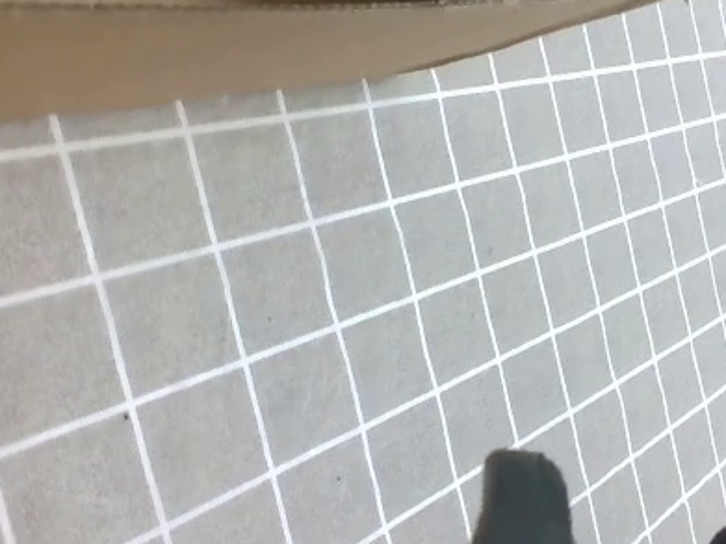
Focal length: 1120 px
Measured from the camera, pixel x=680, y=227 is 64.8 cm away.
The picture puts pixel x=340, y=194 at a depth of 42.8 cm.
Of the two, pixel x=255, y=470 and pixel x=474, y=307, the farther is pixel x=474, y=307.
